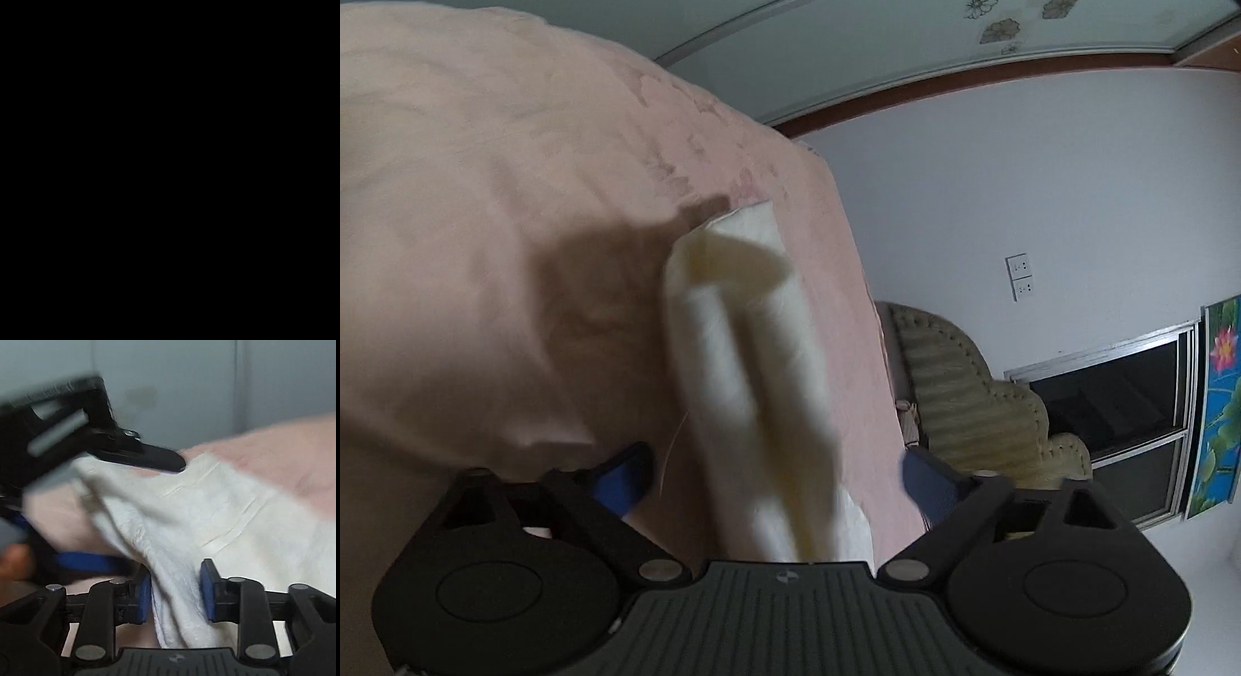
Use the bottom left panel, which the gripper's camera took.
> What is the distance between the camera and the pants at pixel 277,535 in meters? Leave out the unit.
0.219
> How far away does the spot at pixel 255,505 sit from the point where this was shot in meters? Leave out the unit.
0.251
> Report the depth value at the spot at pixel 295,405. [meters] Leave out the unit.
0.976
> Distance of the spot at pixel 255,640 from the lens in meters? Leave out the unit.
0.060
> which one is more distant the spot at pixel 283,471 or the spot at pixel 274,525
spot at pixel 283,471
